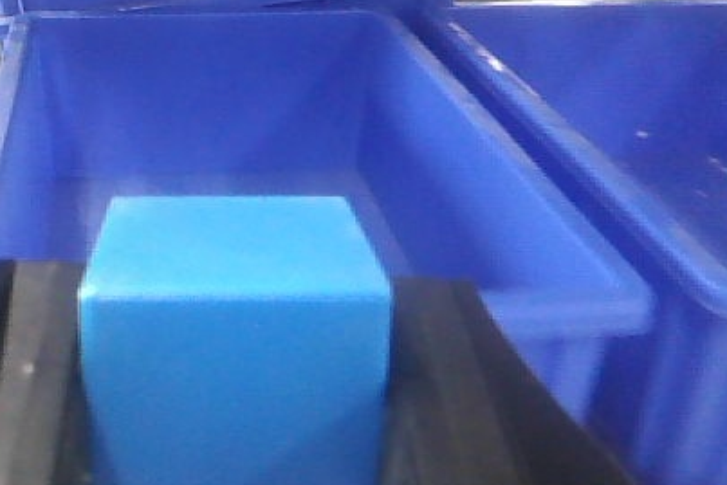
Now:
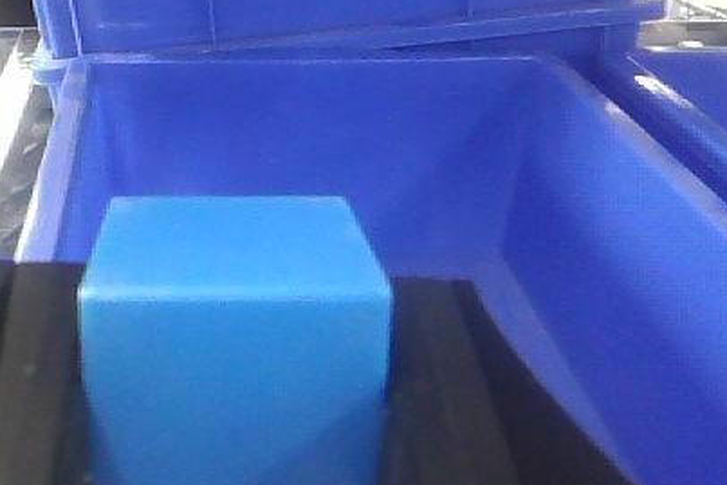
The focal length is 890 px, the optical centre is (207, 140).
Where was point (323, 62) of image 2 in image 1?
[213, 16]
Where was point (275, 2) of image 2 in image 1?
out of view
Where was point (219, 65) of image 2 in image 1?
[132, 20]
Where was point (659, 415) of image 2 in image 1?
[443, 251]
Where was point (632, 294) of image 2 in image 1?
[428, 171]
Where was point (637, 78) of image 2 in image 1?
[446, 24]
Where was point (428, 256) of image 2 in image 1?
[302, 171]
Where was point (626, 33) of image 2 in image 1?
out of view
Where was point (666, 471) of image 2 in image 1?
hidden
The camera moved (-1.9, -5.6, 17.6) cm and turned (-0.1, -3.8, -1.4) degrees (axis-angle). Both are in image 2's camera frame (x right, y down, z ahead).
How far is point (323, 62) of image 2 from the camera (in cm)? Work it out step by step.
Match in image 1: (213, 16)
Lens distortion: small
Corrected for the turn = (213, 16) rotated by (0.1, 3.8, 1.4) degrees = (275, 15)
Shift in x = 275 - 323 = -48 px
Pixels from centre = 275 - 207 = 68 px
Depth = (focal length * move right - pixels from centre * move ahead) / shift = (890 * (-1.9) - 68 * 17.6) / (-48) = (-1691 - 1196.8) / (-48) = -2887.8 / (-48) = 60.2 cm
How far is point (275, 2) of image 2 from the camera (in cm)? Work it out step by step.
Match in image 1: out of view, so can't triangulate
Estimated depth: about 61.7 cm
